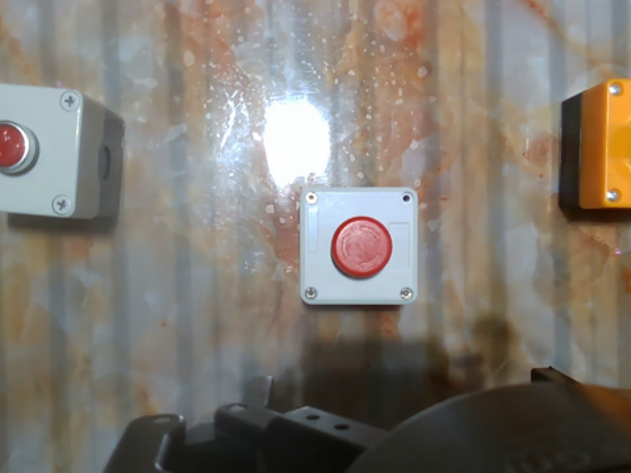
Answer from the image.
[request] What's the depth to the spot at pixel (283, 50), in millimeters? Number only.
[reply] 426
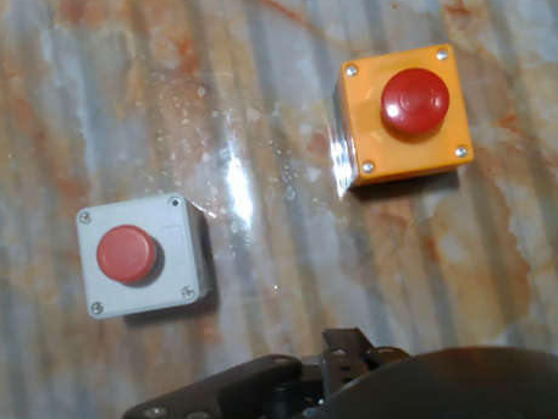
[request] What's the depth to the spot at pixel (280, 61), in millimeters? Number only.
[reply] 429
